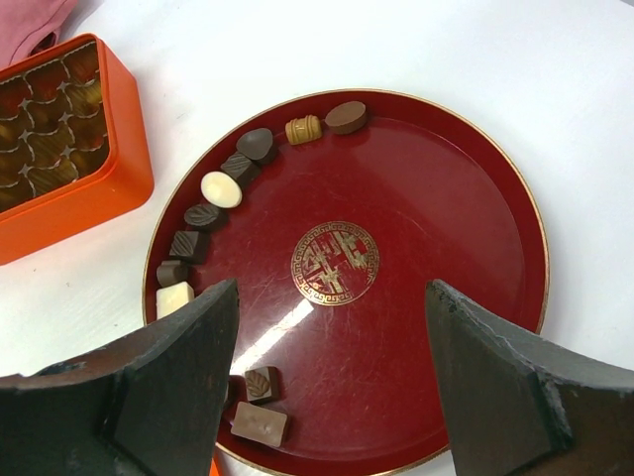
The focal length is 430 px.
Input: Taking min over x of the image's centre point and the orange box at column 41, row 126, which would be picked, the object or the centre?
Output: the object
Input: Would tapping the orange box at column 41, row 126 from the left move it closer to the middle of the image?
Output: yes
